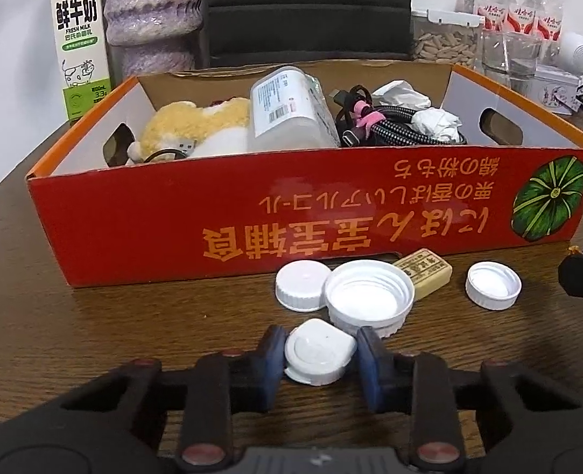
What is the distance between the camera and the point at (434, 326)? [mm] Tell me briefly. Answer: About 181 millimetres from the camera.
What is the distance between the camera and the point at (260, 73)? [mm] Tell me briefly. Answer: About 367 millimetres from the camera.
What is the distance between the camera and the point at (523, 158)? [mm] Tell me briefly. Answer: About 186 millimetres from the camera.
